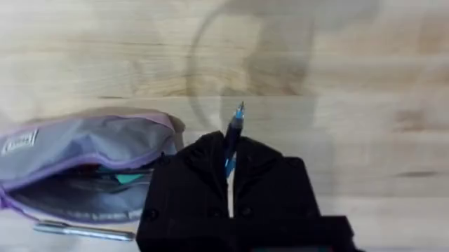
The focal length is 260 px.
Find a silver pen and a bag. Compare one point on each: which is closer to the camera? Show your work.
Silver pen: at (45, 226), depth ≈ 37.0 cm
Bag: at (108, 144), depth ≈ 25.4 cm
Comparison: 25.4 < 37.0
Closer: bag
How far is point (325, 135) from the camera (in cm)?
32.5
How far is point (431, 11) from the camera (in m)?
0.28
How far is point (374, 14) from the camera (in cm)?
28.3
